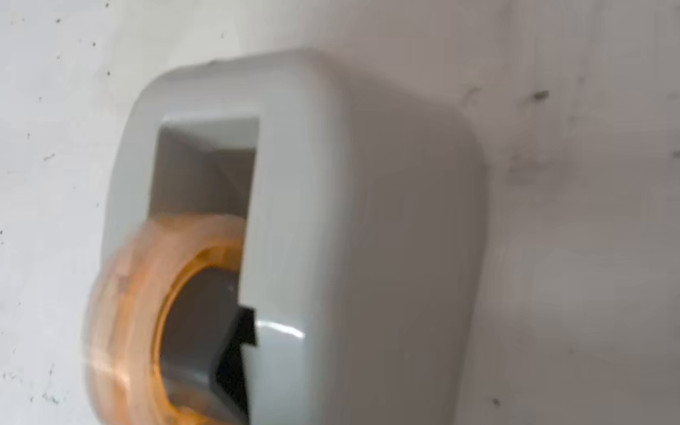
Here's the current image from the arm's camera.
Are the camera and point (203, 53) separated by more than 300mm? Format: JSON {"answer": false}
Are the camera and point (177, 31) separated by more than 88mm? Format: JSON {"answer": true}
Are the camera and point (5, 150) separated by more than 100mm? Format: JSON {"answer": true}
Are the camera and point (139, 414) separated by more than 40mm? Format: JSON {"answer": true}
Are the camera and point (197, 2) separated by more than 370mm? Format: JSON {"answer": false}
Are the camera and point (671, 421) separated by more than 140mm? Format: JSON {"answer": false}
